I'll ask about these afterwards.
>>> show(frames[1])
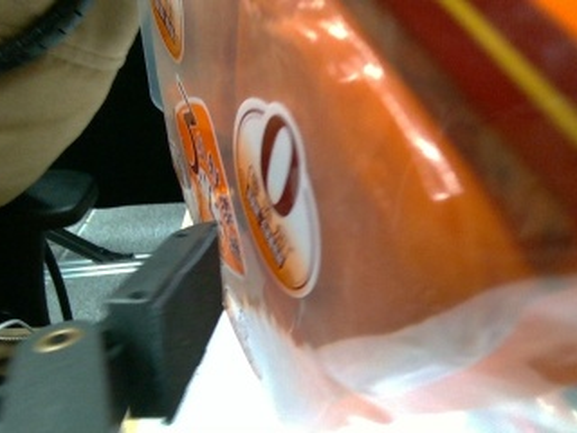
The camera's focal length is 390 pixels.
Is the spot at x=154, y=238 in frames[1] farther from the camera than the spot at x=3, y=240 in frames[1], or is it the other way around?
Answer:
The spot at x=154, y=238 in frames[1]
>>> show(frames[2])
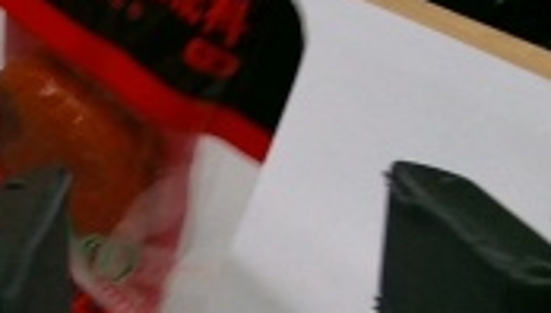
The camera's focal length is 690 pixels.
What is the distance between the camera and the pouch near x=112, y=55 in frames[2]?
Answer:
0.5ft
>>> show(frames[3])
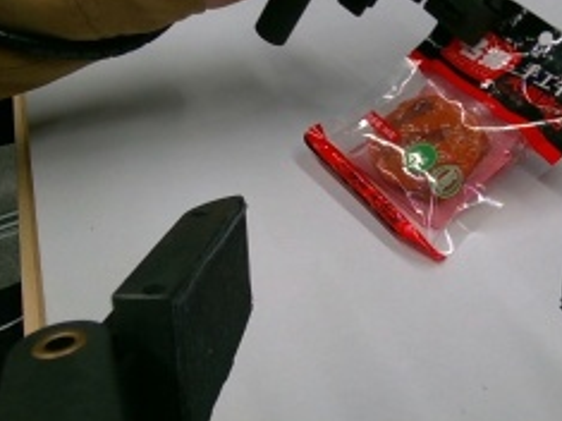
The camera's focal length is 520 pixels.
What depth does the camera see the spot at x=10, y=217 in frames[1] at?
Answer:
1.2ft
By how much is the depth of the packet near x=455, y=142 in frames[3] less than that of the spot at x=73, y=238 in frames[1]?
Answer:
3.4ft
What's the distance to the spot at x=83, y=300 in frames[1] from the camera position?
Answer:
4.1ft
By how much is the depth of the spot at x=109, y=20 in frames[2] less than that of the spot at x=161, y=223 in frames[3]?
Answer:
0.5ft
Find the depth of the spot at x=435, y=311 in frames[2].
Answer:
0.3ft
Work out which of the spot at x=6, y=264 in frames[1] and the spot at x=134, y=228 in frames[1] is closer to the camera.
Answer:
The spot at x=6, y=264 in frames[1]
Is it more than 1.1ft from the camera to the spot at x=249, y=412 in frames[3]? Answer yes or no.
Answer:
No
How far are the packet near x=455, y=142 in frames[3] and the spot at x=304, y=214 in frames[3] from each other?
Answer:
0.3ft
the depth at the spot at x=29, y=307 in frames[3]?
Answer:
0.9ft
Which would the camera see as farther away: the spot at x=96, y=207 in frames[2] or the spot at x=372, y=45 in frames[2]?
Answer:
The spot at x=372, y=45 in frames[2]
